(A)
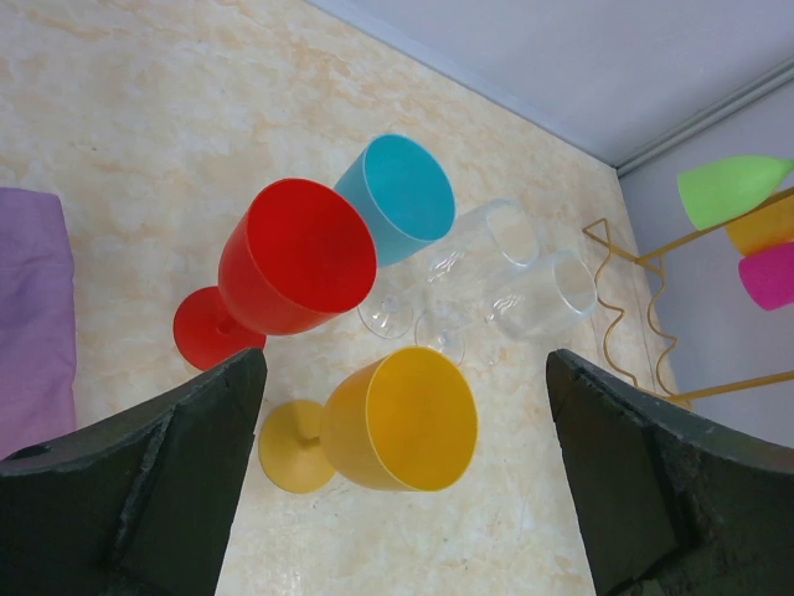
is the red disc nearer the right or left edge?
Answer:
left
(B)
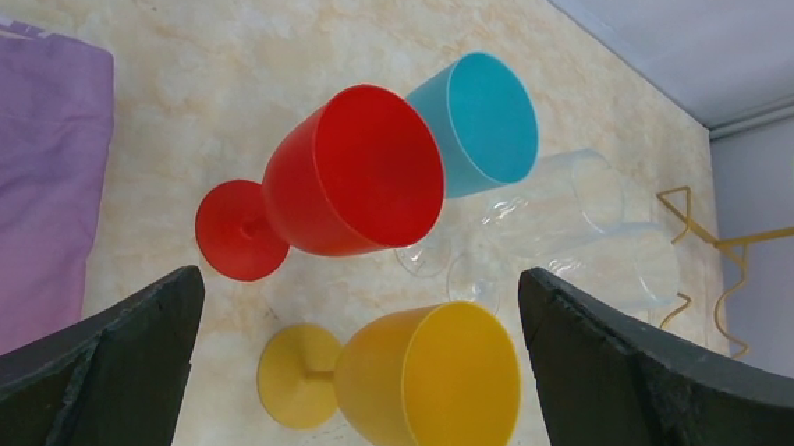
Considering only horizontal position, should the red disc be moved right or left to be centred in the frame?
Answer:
right
